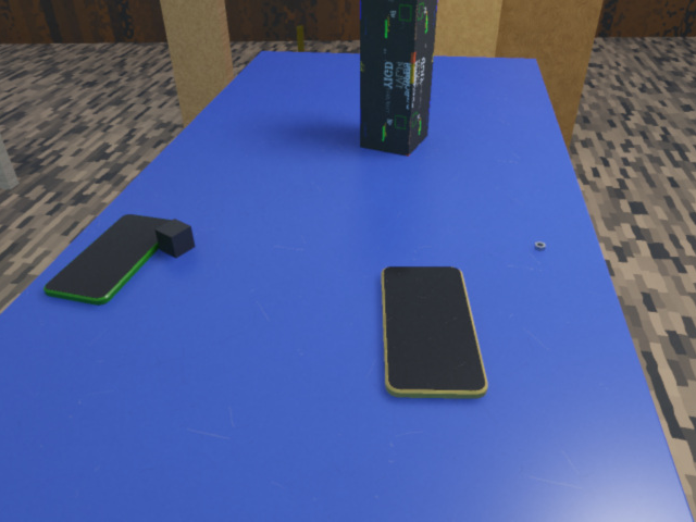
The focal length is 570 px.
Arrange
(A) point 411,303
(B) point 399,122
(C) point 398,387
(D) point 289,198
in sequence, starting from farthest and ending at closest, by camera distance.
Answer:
(B) point 399,122, (D) point 289,198, (A) point 411,303, (C) point 398,387

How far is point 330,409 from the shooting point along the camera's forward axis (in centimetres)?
42.0

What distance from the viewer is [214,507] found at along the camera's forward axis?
35.8cm

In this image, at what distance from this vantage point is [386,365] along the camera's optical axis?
44.5cm

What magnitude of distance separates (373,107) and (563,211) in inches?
10.80

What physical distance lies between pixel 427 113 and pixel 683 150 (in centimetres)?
220.5

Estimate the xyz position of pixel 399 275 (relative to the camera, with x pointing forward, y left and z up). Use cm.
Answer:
(53.8, -4.9, -1.4)

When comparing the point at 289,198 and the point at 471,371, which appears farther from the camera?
the point at 289,198

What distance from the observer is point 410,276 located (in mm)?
537

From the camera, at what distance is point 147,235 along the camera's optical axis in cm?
60.0

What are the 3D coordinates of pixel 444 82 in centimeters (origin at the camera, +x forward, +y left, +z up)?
(100.7, -16.9, 31.4)

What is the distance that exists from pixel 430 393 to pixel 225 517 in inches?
6.52

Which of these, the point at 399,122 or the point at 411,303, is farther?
the point at 399,122

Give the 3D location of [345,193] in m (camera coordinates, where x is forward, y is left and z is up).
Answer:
(0.686, 0.003, 0.082)

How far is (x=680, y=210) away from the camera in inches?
82.99

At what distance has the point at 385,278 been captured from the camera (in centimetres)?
53.4

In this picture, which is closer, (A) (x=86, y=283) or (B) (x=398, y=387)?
(B) (x=398, y=387)

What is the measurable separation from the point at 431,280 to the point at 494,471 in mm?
197

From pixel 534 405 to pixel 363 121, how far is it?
0.466 m

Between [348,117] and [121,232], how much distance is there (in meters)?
0.412

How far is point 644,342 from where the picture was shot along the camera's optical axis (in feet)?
5.102

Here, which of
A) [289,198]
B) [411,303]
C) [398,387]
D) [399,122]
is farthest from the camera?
[399,122]

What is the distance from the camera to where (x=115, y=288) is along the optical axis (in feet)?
1.736
